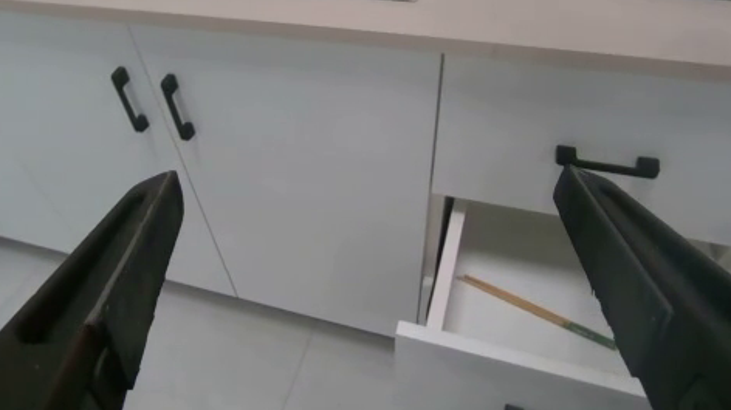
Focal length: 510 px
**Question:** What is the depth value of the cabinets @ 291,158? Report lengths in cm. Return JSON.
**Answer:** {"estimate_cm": 69.9}

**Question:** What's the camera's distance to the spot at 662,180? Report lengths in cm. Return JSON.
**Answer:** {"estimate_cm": 57.8}

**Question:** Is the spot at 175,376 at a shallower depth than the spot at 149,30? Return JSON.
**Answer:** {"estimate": false}

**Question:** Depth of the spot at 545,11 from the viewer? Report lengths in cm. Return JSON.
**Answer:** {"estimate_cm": 53.7}

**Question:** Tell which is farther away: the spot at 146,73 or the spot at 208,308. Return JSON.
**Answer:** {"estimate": "spot at 208,308"}

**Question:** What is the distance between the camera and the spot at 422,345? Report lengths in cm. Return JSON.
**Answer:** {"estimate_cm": 54.6}

